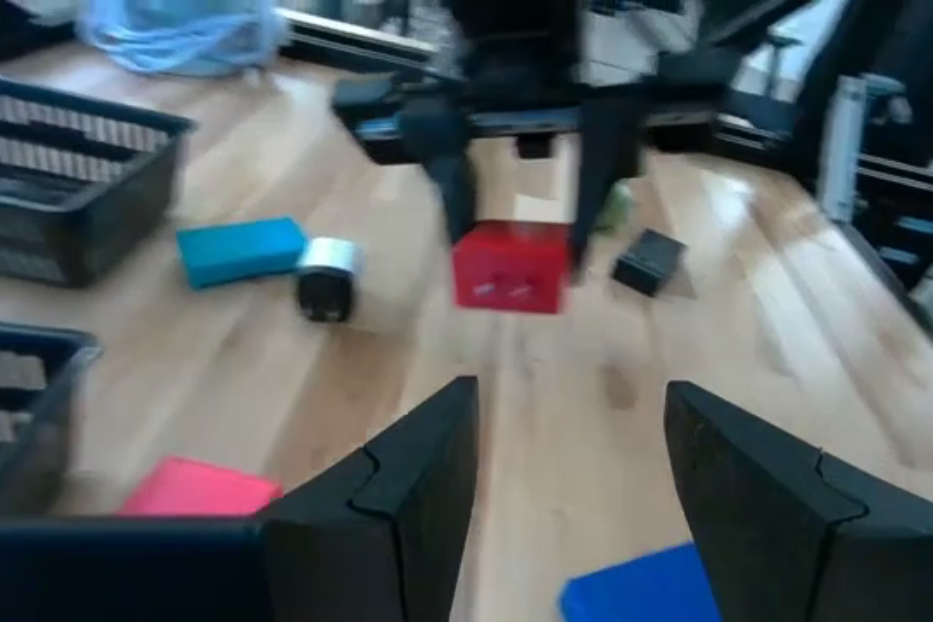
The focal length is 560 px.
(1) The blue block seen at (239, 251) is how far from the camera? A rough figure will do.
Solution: About 29 cm.
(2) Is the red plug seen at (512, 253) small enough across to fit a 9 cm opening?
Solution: Yep
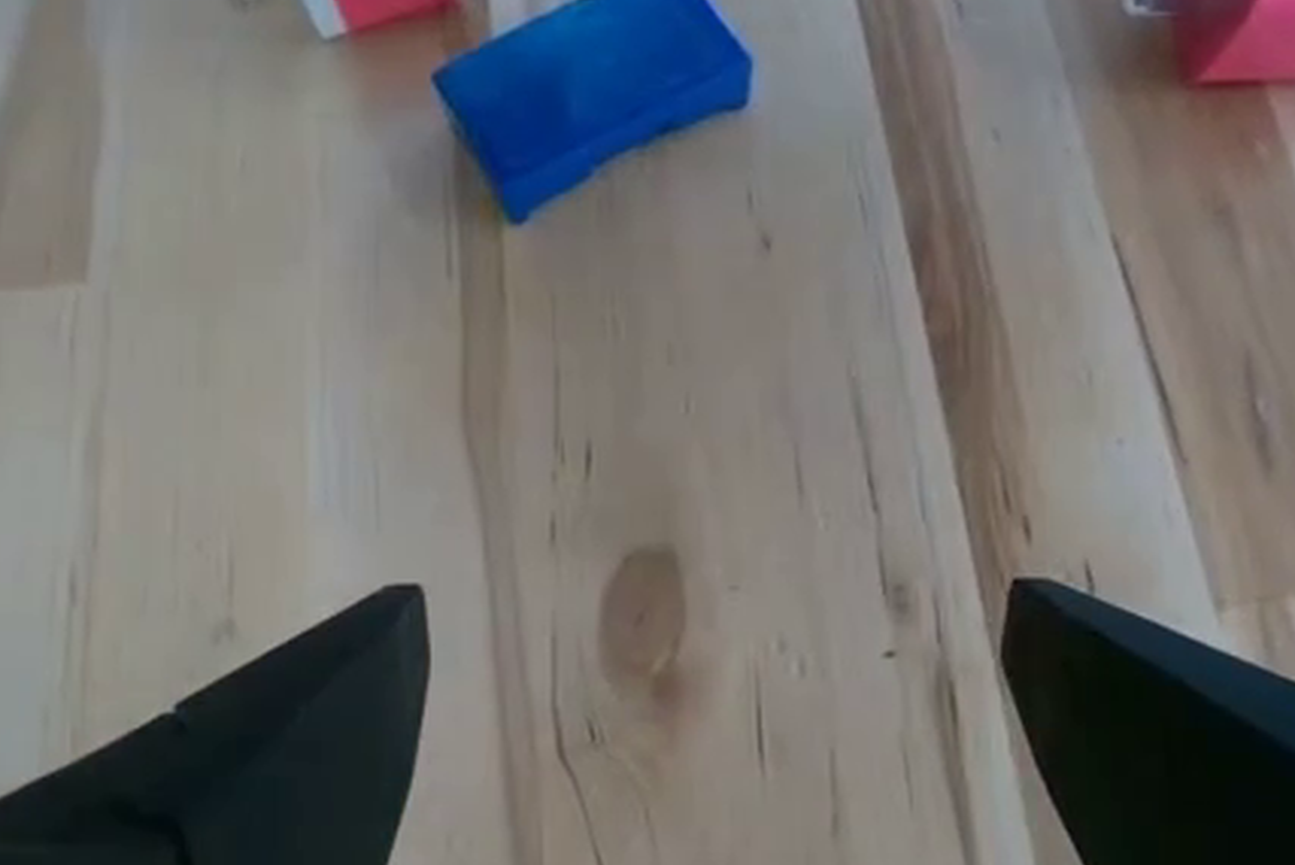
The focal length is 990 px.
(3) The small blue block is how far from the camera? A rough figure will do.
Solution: About 21 cm.
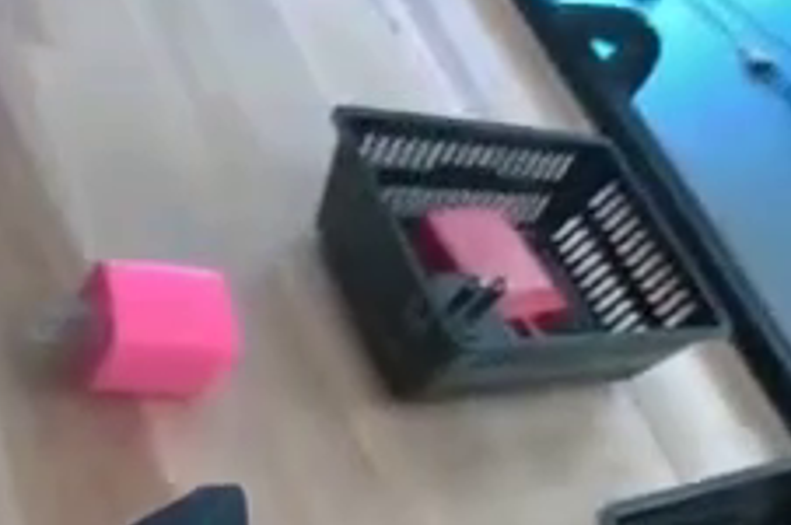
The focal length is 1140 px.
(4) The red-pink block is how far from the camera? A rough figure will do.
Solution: About 34 cm.
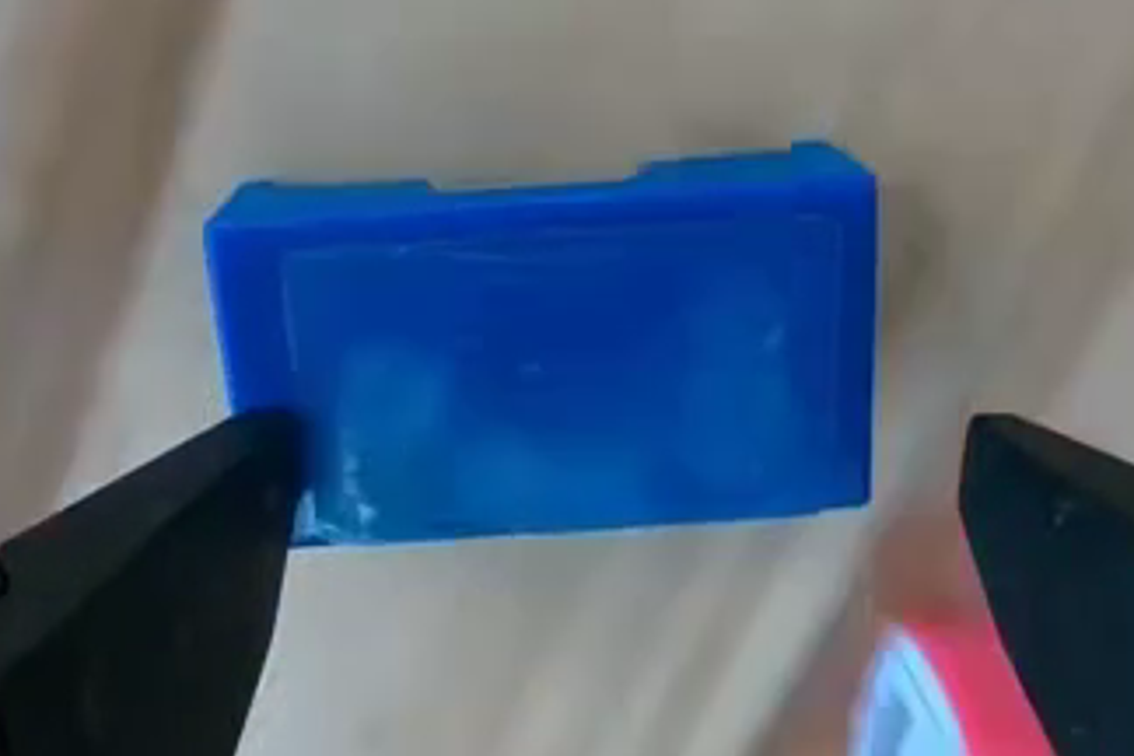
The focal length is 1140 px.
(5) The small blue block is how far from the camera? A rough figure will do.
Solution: About 11 cm.
